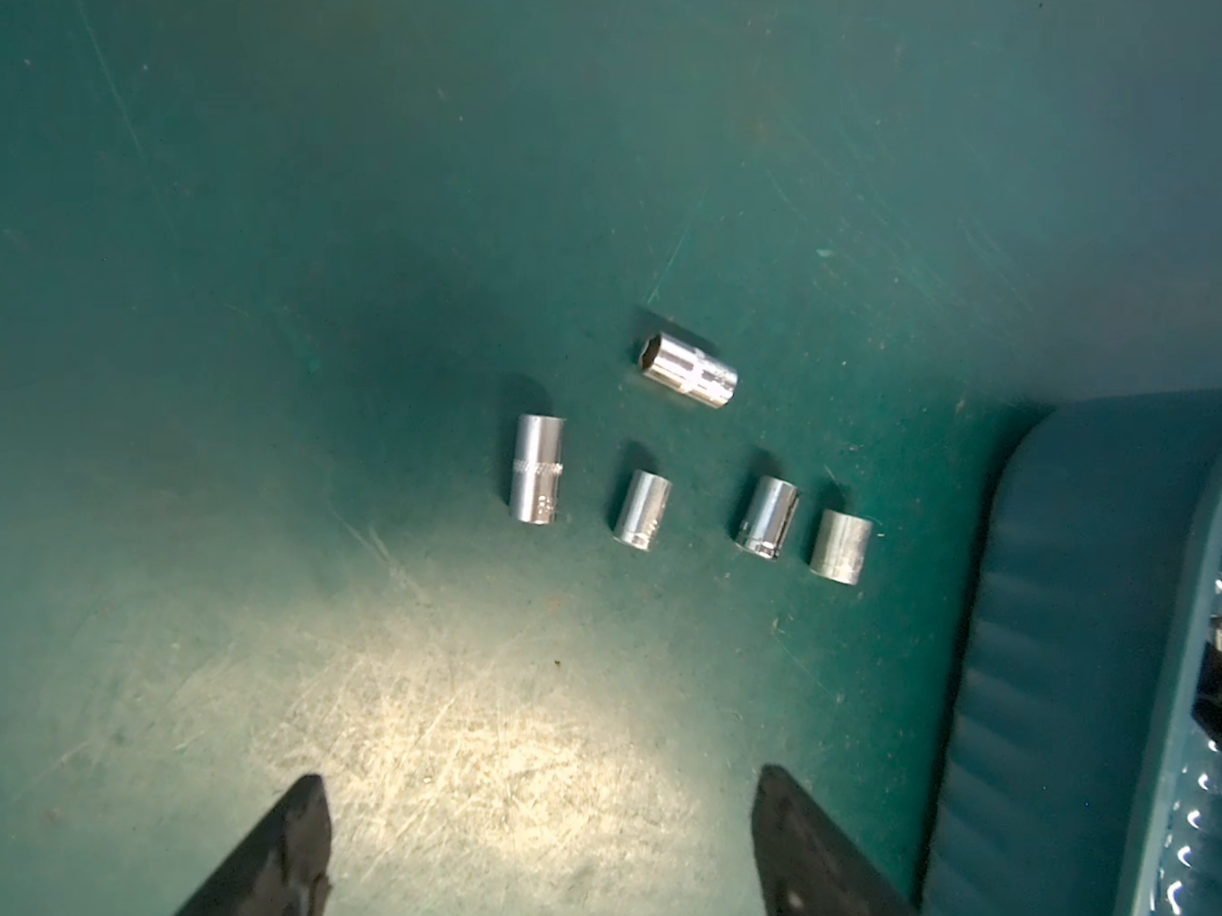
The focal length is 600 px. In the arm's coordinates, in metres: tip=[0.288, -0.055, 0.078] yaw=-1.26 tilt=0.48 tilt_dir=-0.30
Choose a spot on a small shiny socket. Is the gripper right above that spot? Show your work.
Small shiny socket: pixel (650, 489)
Spot straight below the gripper: (476, 598)
Error right in the image ≈ 0.045 m
Error up in the image ≈ 0.025 m
Image right, in the arm's axes = (cos(yaw), sin(yaw)) = (cos(-1.26), sin(-1.26)) = (0.306, -0.952)
Image up, in the arm's axes = (-sin(yaw), cos(yaw)) = (0.952, 0.306)
Move = error right · image right + error up · image up = 0.045 · (0.306, -0.952) + 0.025 · (0.952, 0.306) = (0.038, -0.035) m
Goal = tip + move = (0.288, -0.055) + (0.038, -0.035) = (0.326, -0.090) m
Distance to move = √(0.038² + (-0.035)²) = 0.052 m
Lined up (within 0.02 m)? 0.052 ≥ 0.02, so no
